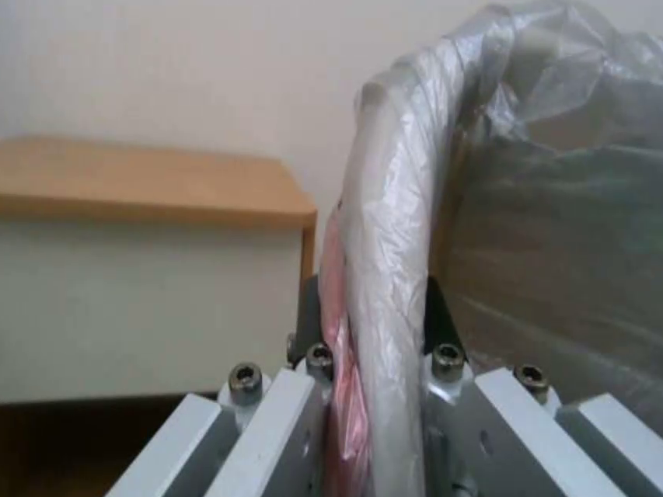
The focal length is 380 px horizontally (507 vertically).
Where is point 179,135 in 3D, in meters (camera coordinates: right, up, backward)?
(-0.263, 0.147, -0.659)

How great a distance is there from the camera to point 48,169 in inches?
16.17

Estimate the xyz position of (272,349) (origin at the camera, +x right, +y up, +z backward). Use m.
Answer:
(-0.066, -0.084, -0.421)

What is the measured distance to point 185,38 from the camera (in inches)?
24.82

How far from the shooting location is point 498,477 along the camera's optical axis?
0.08m

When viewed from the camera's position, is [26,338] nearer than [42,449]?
Yes

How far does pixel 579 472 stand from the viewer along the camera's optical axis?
0.06 meters

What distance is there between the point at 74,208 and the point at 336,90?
0.48m

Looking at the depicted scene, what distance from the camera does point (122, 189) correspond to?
376mm

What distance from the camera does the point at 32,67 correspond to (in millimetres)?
587

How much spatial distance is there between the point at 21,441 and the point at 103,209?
408 mm

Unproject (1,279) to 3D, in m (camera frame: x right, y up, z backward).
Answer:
(-0.298, -0.021, -0.337)

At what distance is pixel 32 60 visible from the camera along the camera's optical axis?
58.6 cm

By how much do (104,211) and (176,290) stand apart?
84mm

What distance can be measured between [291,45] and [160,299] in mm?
437

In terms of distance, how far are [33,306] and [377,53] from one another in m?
0.60

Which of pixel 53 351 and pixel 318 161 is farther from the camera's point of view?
pixel 318 161

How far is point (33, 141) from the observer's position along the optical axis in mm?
556

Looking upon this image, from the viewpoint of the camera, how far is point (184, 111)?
65.3cm

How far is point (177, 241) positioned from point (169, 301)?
48 millimetres

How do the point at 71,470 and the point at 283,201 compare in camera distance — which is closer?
the point at 283,201
